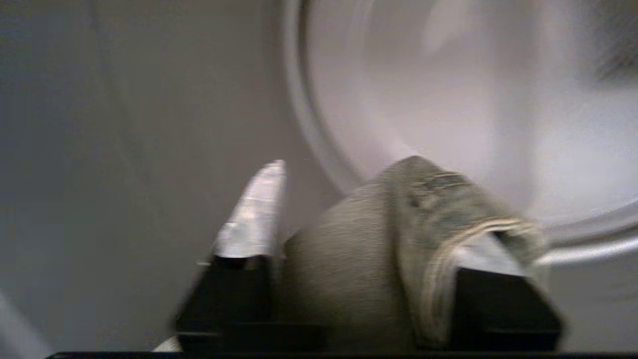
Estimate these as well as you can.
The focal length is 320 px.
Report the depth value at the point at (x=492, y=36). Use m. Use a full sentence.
The distance between the lens and the point at (x=492, y=36) is 0.314 m.
